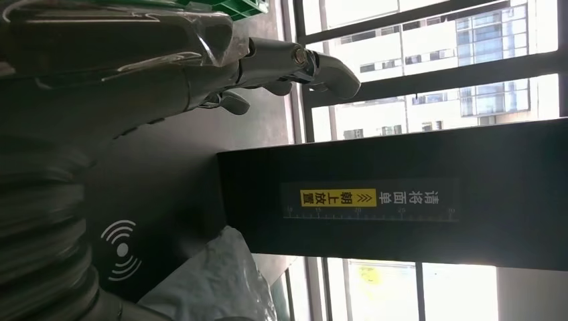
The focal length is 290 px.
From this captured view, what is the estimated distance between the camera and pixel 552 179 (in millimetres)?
224

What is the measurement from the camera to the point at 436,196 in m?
0.260

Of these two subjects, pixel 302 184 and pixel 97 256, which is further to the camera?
pixel 302 184

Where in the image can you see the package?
(215, 281)

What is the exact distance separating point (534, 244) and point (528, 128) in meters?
0.095

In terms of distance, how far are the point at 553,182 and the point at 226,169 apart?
0.312 meters

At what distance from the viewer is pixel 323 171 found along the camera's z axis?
0.302 metres

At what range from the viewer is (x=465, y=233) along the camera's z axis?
0.835 ft

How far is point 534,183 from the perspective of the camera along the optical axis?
229 millimetres

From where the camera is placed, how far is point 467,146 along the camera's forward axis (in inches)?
9.61

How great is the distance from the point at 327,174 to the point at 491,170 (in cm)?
14.2

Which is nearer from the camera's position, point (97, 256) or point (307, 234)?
point (97, 256)

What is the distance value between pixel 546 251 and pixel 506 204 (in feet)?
0.152

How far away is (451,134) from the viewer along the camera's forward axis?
247 mm

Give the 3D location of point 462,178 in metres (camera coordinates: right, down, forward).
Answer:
(0.154, 0.017, 0.249)

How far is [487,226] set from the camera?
0.809ft

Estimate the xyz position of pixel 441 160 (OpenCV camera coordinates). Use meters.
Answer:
(0.139, 0.002, 0.254)
